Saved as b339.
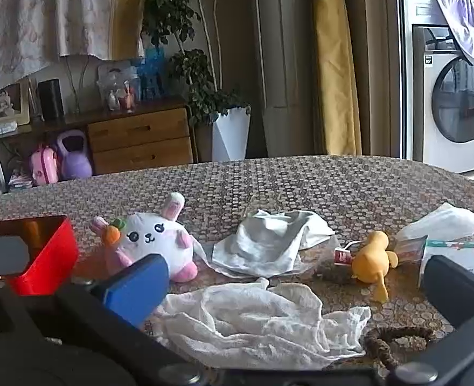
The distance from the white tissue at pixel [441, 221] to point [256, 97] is 68.0 inches.
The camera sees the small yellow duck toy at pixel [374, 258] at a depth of 16.7 inches.
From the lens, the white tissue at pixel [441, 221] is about 18.9 inches away.
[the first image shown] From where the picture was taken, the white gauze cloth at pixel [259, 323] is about 14.5 inches away.
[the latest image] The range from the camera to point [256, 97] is 83.1 inches.
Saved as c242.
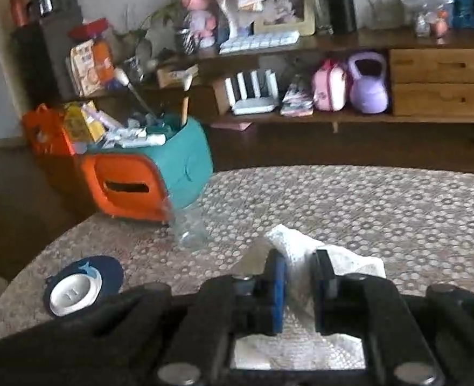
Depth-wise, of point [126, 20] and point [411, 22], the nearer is point [411, 22].
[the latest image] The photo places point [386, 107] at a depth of 62.9 inches.
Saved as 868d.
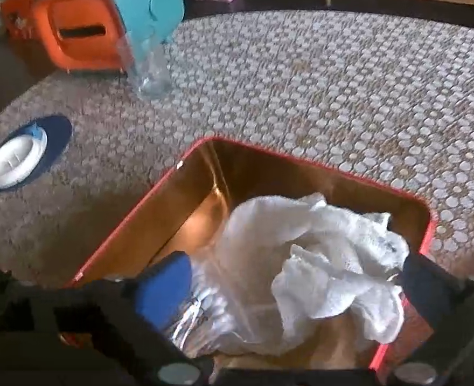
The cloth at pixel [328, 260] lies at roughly 8.2 inches from the camera.
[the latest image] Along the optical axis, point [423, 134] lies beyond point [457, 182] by 1.8 inches.
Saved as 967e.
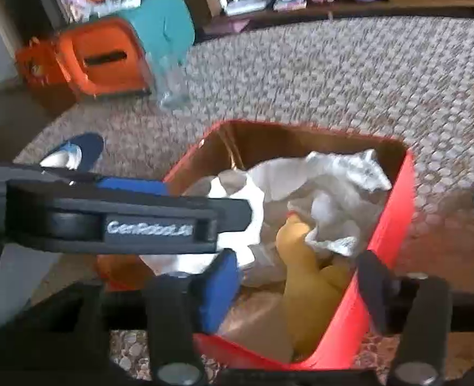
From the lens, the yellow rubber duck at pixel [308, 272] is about 10.0 inches away.
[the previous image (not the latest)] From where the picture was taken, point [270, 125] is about 15.7 inches away.
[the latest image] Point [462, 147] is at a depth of 13.0 inches.
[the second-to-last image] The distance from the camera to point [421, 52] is 17.4 inches.
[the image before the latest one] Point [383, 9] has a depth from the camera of 57.9 inches.
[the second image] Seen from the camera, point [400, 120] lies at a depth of 61.2 inches.
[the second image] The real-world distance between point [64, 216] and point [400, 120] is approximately 64.9 inches.
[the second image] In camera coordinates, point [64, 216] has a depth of 74.7 inches.
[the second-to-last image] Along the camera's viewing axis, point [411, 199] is 8.8 inches out.
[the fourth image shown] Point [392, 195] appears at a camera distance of 9.4 inches.
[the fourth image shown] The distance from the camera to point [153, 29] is 21.4 inches.
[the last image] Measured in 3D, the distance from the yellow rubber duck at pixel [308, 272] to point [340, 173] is 2.7 inches.
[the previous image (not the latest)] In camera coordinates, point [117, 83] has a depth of 20.9 inches.
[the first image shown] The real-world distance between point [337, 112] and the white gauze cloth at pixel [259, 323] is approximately 61.6 inches.
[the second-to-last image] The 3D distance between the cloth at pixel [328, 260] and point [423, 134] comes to 8.3 inches.
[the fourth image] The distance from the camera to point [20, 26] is 98.0 inches.
